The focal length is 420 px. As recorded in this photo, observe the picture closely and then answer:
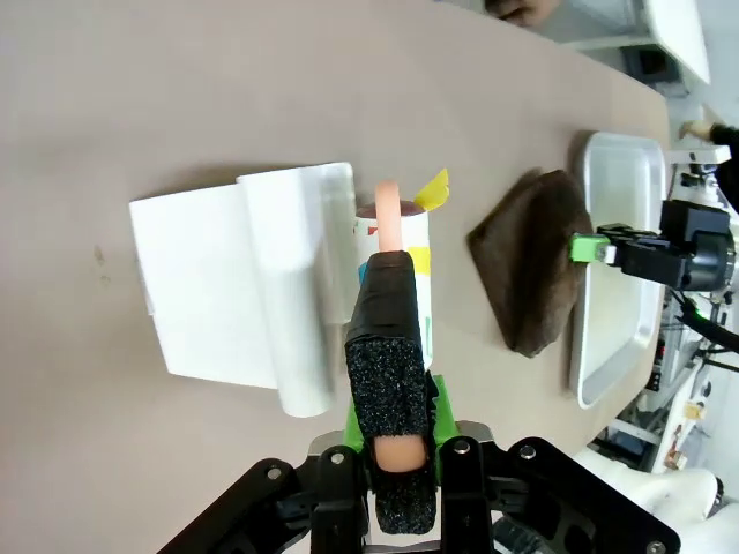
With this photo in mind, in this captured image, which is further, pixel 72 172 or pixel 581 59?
pixel 581 59

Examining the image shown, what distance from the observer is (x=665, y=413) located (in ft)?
5.65

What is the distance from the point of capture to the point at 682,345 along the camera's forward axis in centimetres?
157.5

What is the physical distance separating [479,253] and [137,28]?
30.7cm

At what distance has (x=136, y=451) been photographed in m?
0.22

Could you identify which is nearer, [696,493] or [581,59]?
[581,59]

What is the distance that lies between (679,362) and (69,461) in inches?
85.37

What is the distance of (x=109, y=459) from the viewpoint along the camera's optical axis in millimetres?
212

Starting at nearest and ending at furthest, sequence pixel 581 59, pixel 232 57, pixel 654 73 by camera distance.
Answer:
pixel 232 57, pixel 581 59, pixel 654 73

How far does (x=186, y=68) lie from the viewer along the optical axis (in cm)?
19.5

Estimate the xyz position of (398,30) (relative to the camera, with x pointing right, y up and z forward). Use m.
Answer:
(0.016, 0.200, 0.267)

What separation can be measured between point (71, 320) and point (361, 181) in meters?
0.20

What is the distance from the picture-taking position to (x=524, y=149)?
0.37 metres

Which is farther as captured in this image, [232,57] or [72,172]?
[232,57]

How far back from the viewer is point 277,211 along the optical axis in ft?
0.50

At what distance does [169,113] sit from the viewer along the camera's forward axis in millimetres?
197

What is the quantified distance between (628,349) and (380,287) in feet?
2.20

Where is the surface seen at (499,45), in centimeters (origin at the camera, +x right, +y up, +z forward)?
(11.4, 23.6, 32.9)

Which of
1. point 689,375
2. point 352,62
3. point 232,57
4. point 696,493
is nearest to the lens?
point 232,57

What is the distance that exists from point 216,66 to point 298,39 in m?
0.06

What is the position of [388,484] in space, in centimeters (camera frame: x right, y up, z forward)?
(0.3, -5.2, 11.0)

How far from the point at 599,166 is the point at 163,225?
0.50 m

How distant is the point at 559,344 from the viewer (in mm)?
482
